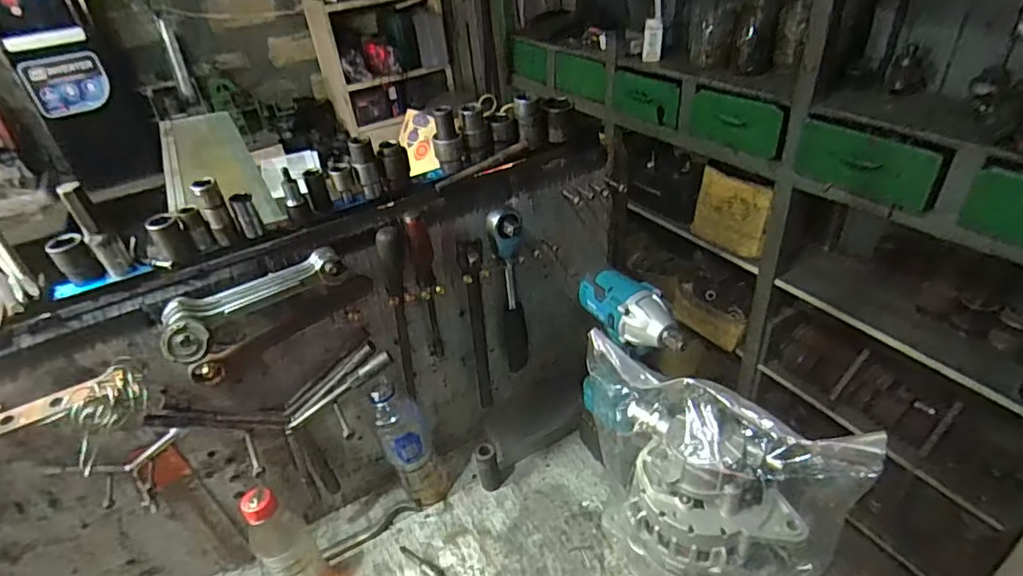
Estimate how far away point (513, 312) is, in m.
0.676
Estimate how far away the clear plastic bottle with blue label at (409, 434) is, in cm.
70.6
